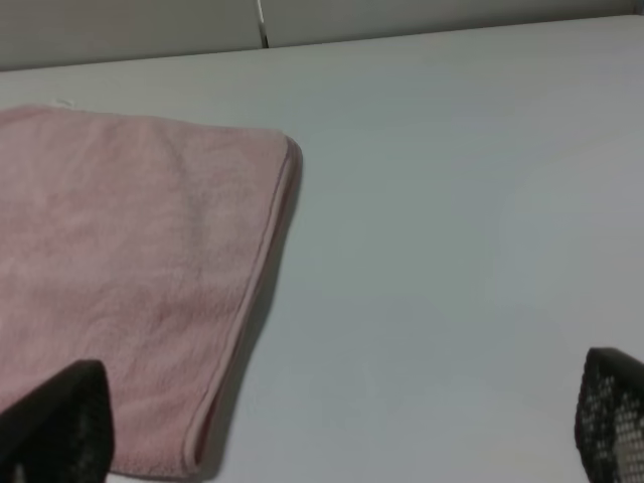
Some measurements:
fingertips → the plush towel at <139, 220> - 412 mm
